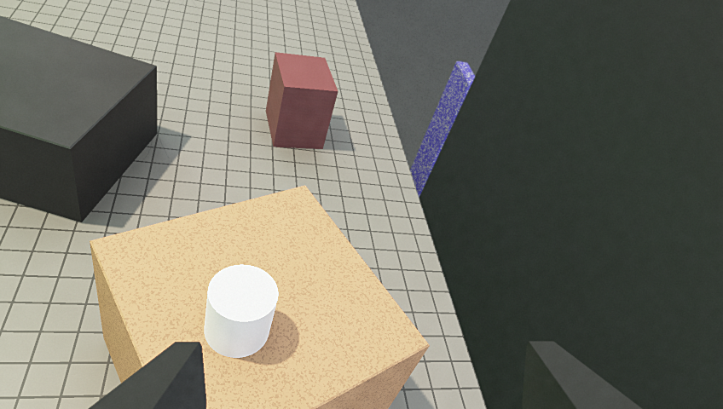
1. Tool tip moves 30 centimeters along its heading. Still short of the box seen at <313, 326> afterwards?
no
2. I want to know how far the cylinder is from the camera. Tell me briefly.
Measured from the camera, the cylinder is 20.2 centimeters away.
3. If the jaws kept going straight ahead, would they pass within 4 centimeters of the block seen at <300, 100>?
no
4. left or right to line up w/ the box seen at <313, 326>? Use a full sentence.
The box seen at <313, 326> is positioned to the gripper's left.
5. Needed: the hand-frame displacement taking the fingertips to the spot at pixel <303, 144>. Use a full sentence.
I can touch the spot at pixel <303, 144> with my fingertips by moving 5.6 centimeters left, 0.7 centimeters up and 36.9 centimeters forward.
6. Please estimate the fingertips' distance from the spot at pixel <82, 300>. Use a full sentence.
The spot at pixel <82, 300> is located 26.2 centimeters from the end effector's fingertips.
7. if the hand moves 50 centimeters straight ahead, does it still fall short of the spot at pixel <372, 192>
no
